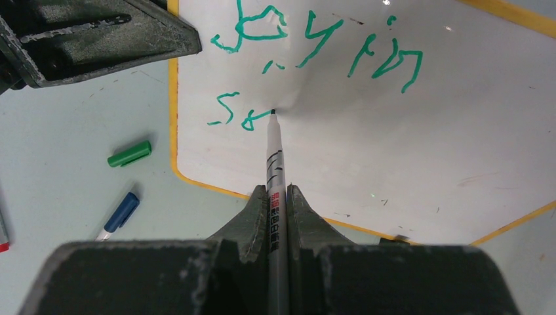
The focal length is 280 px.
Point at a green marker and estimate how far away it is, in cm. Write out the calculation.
Pixel: (136, 153)
Opposite edges: (109, 165), (151, 146)
Span in the image = √((151 - 109)² + (165 - 146)²) = 46 px
Actual span ≈ 4.2 cm
Distance = focal length × actual span / span in the image = 280 × 4.2 / 46 = 25.6 cm
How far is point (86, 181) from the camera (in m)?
0.274
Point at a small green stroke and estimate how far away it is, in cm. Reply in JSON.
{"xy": [327, 32], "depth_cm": 14.5}
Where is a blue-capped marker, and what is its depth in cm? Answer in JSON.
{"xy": [128, 206], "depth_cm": 27.1}
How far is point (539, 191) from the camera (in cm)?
20.5
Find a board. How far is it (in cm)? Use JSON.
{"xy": [406, 84], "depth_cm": 16.0}
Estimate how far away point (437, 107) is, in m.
0.167
